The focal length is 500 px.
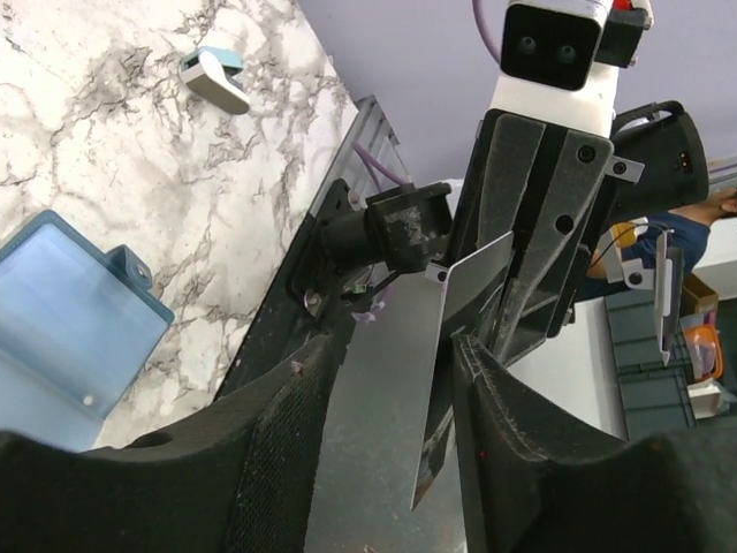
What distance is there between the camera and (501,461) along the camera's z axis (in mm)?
70

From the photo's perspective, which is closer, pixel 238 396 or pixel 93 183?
pixel 238 396

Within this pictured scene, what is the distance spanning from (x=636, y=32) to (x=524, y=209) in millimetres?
88

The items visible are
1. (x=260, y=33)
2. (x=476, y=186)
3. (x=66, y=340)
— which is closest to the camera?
(x=476, y=186)

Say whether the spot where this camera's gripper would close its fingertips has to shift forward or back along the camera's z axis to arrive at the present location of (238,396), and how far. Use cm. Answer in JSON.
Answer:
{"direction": "back", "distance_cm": 5.1}

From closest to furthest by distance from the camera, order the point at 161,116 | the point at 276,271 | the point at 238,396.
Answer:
1. the point at 238,396
2. the point at 161,116
3. the point at 276,271

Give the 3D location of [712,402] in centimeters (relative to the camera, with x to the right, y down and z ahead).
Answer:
(165.5, 60.7, 223.5)

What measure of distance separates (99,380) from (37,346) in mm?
40

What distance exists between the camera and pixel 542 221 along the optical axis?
0.21 m

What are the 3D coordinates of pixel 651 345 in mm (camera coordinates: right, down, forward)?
(1426, 345, 2381)

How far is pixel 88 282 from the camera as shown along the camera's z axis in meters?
0.32

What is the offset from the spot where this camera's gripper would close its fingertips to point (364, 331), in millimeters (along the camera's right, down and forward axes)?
(-10, 47, 470)

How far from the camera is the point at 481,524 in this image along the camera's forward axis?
88mm

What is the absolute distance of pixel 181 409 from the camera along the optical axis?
0.37 m

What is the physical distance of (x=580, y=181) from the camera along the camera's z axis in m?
0.21

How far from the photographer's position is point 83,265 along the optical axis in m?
0.32

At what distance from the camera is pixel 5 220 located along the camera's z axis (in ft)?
0.98

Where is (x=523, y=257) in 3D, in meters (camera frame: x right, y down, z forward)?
(0.065, -0.008, 0.205)

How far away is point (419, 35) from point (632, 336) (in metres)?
2.29

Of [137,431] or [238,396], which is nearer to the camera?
[238,396]

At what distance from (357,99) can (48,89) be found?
498mm

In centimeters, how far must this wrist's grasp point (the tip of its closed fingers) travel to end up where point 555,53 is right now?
15.7

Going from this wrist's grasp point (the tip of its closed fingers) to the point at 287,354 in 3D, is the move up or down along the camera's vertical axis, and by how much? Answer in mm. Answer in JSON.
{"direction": "down", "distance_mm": 53}

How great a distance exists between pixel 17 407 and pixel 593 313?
2782mm

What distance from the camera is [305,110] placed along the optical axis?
61.0 centimetres

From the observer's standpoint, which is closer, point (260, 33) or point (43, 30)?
point (43, 30)

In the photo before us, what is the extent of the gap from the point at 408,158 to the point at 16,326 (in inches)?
25.50
